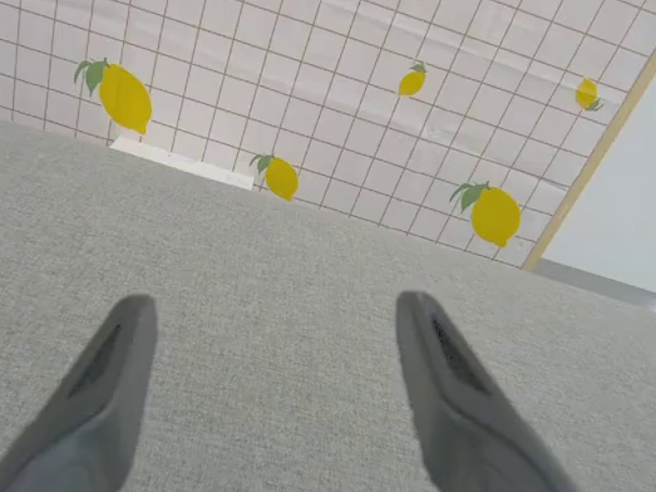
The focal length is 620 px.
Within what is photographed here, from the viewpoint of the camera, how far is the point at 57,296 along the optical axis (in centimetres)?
25.4

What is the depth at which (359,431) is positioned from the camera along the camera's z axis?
0.810 feet

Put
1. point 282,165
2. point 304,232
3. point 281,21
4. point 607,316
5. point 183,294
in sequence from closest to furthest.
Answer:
point 183,294 → point 304,232 → point 607,316 → point 281,21 → point 282,165

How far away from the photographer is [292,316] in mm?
297

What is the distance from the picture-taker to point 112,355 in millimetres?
89

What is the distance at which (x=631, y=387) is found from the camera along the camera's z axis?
353 mm

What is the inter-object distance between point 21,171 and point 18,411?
18.3 cm

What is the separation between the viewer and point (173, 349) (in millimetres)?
250

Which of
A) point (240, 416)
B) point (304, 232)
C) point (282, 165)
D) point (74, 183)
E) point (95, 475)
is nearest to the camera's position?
point (95, 475)

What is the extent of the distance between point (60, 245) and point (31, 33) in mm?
672

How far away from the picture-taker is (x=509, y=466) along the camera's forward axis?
73 mm

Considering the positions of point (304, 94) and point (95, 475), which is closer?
point (95, 475)

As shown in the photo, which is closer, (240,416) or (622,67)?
(240,416)

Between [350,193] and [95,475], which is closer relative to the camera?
[95,475]

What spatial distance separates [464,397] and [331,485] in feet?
0.502

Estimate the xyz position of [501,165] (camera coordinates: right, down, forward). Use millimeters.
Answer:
(247, -118, 933)

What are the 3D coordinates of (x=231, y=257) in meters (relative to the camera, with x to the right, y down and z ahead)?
(-0.053, 0.006, 0.327)

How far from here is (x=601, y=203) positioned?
117.5cm

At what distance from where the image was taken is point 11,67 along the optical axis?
84.0 cm

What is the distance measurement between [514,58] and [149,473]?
2.614 ft

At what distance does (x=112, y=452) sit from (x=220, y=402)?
6.26 inches

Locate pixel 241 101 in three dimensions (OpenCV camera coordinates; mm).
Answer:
(-126, -208, 875)

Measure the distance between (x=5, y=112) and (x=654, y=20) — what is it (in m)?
0.899
